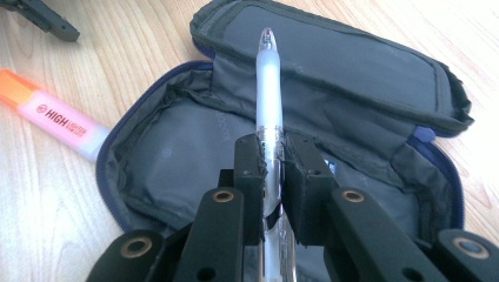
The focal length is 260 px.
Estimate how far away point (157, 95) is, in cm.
18.2
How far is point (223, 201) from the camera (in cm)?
6.8
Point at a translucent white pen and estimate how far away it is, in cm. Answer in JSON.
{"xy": [268, 82], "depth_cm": 10.4}
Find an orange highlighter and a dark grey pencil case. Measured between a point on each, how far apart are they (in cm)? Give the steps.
Orange highlighter: at (51, 118), depth ≈ 18.8 cm
Dark grey pencil case: at (194, 154), depth ≈ 18.6 cm
Gap across the image ≈ 11.1 cm
Depth gap = 18.8 - 18.6 = 0.2 cm
Straight-line distance = √(gap across the image² + depth gap²) = √(11.1² + 0.2²) = 11.1 cm
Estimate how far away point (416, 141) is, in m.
0.173
